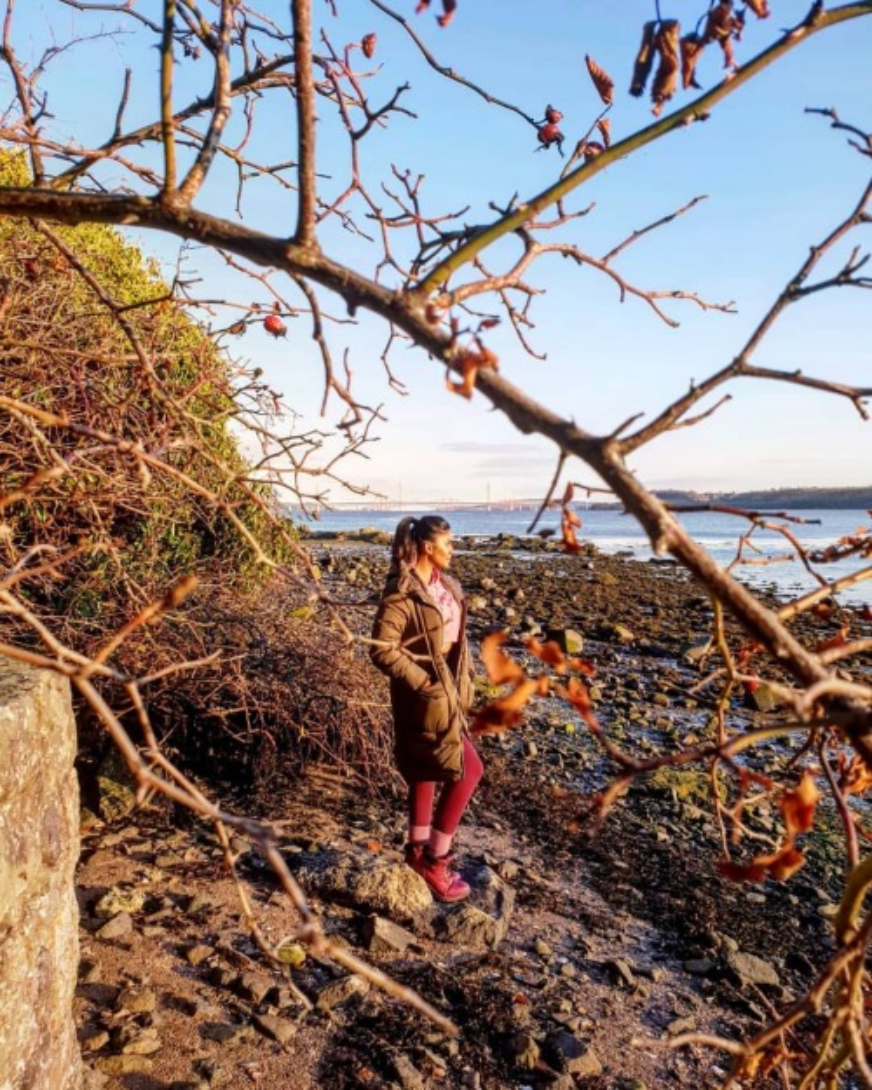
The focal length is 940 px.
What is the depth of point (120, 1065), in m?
3.39
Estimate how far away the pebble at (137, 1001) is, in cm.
377.8
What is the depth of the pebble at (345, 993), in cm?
404.3
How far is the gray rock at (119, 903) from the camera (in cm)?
451.6
